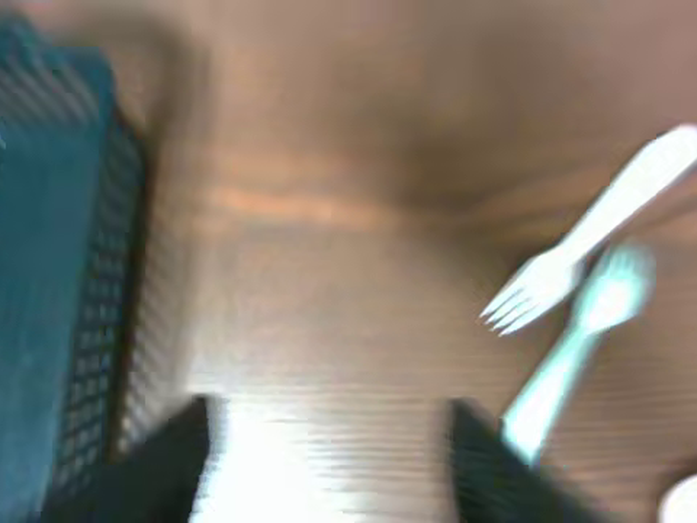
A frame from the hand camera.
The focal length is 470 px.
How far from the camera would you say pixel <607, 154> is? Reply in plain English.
From the lens, pixel <607, 154> is about 29.3 cm away.
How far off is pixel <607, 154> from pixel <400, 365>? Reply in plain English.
Taking depth into account, pixel <400, 365> and pixel <607, 154> are 18.0 cm apart.
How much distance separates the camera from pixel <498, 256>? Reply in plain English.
From the viewpoint of this photo, pixel <498, 256> is 28.3 cm away.
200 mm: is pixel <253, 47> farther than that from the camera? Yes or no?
yes
